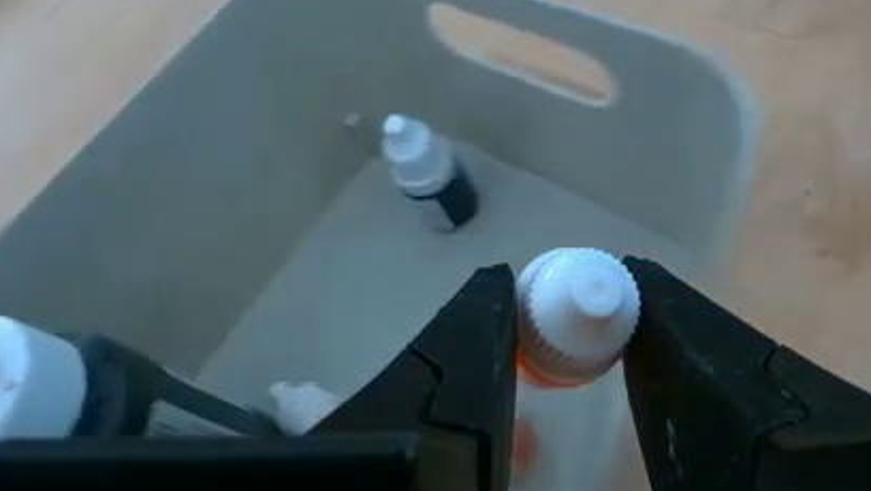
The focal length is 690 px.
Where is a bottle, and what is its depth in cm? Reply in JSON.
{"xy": [421, 163], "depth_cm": 19.0}
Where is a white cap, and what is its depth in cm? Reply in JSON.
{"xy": [579, 299], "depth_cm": 8.3}
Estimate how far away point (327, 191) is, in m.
0.234
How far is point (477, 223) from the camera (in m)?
0.220
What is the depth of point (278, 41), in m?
0.195
